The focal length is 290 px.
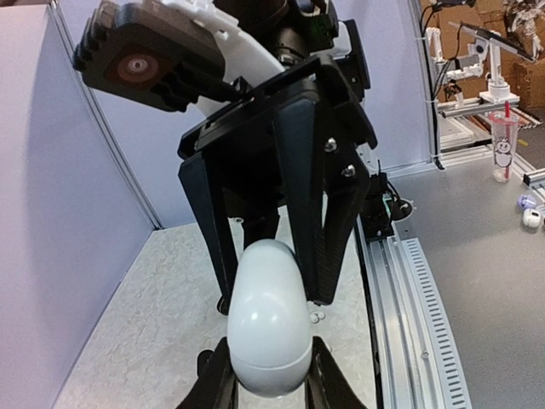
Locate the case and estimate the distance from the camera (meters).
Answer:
[266, 315], 0.072 meters

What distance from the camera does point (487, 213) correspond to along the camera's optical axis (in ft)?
1.822

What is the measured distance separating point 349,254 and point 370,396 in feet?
1.070

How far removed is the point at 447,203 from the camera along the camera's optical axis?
25.22 inches

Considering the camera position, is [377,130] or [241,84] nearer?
[241,84]

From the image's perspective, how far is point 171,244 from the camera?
0.899 meters

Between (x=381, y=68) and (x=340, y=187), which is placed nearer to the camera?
(x=340, y=187)

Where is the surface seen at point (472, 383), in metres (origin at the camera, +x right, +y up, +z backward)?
(0.296, -0.268, -0.295)

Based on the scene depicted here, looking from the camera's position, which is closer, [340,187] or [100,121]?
[340,187]

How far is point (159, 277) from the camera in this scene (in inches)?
30.23

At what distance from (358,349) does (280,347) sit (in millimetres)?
440

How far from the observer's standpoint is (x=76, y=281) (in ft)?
2.175

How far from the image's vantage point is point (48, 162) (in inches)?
25.41

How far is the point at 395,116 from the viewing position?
0.763m

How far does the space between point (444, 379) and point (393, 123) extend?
67.5cm

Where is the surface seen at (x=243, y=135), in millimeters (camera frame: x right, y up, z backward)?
(-12, 30, -133)

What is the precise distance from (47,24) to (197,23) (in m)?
1.020

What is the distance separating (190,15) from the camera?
0.289 feet
